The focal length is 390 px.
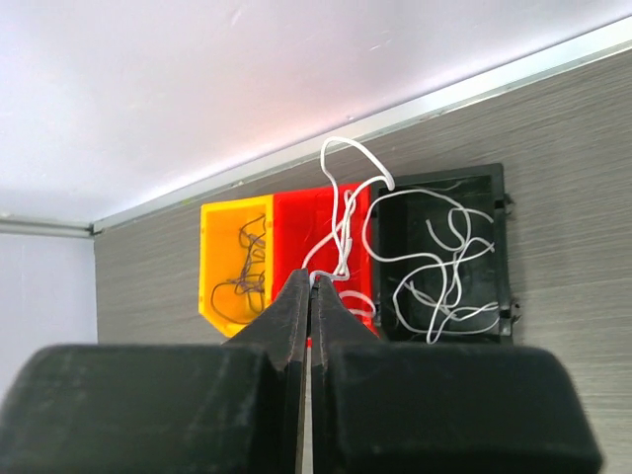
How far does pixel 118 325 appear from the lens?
72.3 cm

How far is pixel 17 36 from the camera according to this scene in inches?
11.66

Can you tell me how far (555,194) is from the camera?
36.1cm

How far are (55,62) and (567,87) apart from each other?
46.3 cm

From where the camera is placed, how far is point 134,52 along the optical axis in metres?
0.327

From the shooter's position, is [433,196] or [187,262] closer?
[433,196]

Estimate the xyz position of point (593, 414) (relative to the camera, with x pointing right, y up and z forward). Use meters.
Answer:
(0.241, -0.155, 0.333)

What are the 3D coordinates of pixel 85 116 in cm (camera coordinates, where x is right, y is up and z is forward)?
(-25.2, 13.1, 41.5)

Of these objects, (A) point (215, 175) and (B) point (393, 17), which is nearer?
(B) point (393, 17)

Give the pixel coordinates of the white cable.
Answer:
(434, 267)

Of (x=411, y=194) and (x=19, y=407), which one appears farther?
(x=411, y=194)

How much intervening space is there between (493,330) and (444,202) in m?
0.138

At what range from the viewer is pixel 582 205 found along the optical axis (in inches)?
13.75

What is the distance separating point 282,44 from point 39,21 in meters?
0.185

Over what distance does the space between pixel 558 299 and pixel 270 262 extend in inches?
11.43

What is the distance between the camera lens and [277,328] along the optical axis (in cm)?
9.0

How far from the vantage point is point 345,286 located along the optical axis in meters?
0.465

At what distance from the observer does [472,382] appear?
3.3cm
